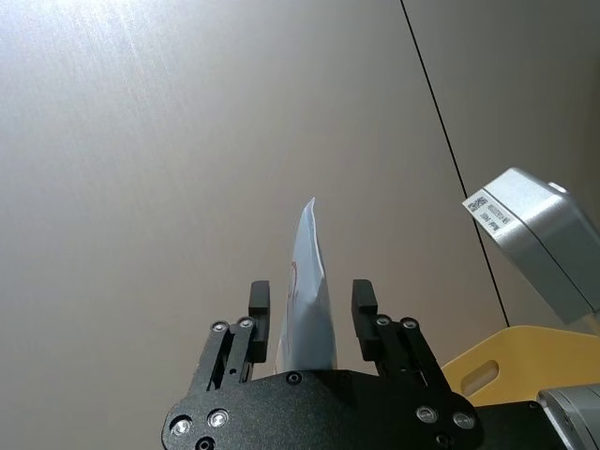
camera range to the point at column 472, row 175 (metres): 0.57
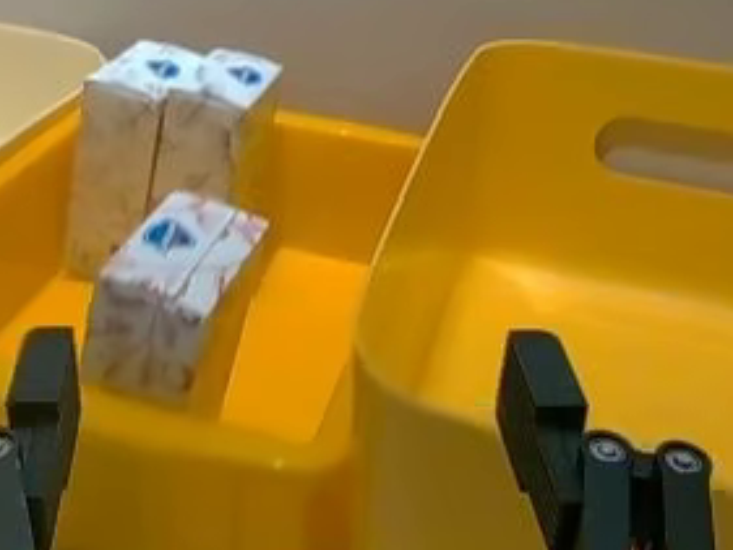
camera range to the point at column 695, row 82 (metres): 0.48
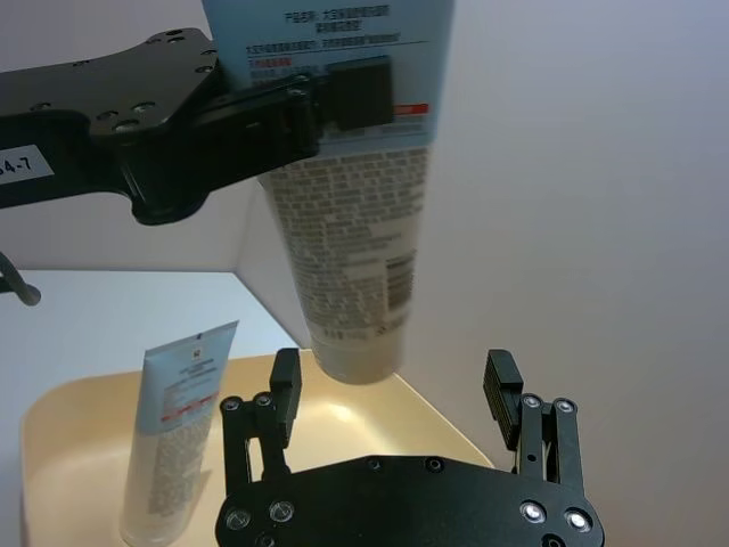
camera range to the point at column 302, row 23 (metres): 0.12
